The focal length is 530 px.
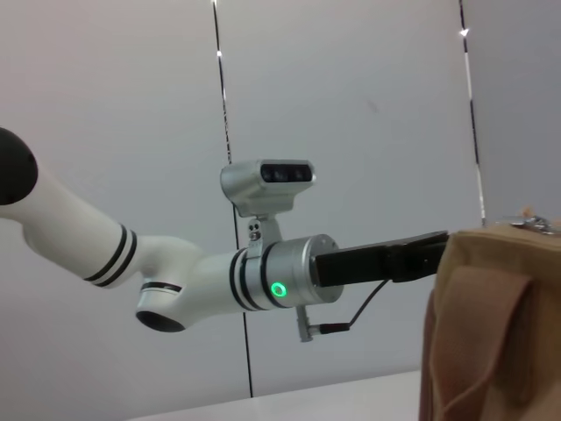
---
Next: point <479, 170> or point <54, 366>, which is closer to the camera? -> point <54, 366>
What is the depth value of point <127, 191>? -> approx. 78.8cm
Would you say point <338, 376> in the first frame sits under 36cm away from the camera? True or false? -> false
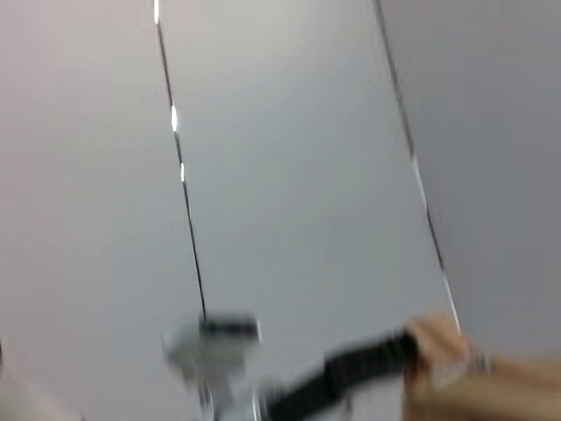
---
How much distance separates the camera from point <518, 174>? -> approx. 74.7cm
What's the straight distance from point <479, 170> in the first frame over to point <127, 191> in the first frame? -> approx. 56.0cm
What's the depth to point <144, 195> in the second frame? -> approx. 82.7cm
